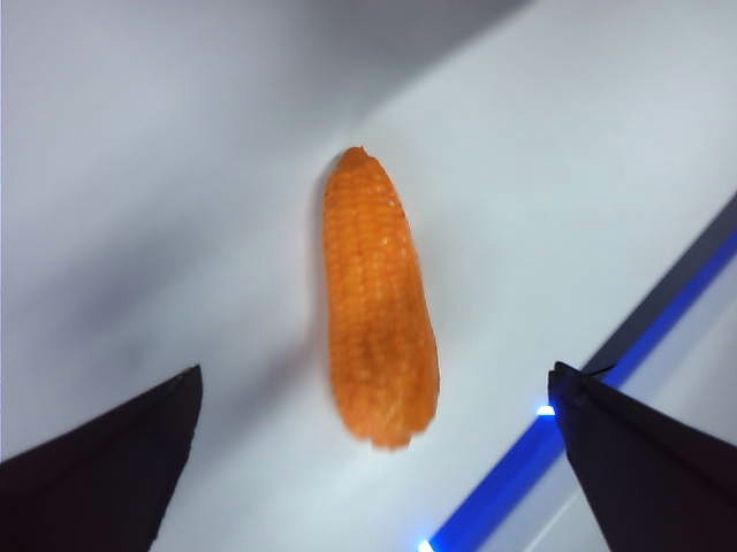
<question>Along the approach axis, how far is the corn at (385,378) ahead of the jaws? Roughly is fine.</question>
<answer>roughly 68 mm</answer>
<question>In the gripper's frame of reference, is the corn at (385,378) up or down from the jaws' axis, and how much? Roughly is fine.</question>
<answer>down by 41 mm</answer>
